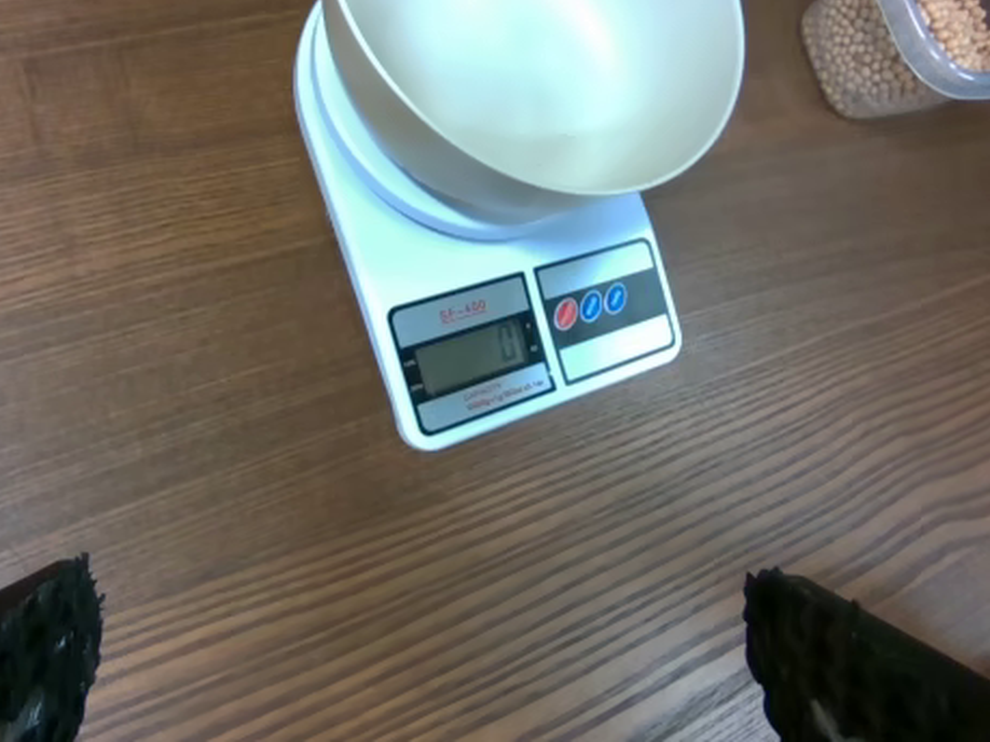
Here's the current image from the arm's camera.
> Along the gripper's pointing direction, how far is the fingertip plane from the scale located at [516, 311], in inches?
about 8.5 inches
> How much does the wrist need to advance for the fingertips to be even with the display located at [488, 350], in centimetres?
about 20.4 centimetres
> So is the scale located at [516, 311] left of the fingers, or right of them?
right
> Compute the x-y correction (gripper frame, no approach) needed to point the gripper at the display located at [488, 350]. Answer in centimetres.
2.1 centimetres right, 6.0 centimetres down
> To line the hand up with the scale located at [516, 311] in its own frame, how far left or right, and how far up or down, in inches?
1.3 inches right, 1.8 inches down
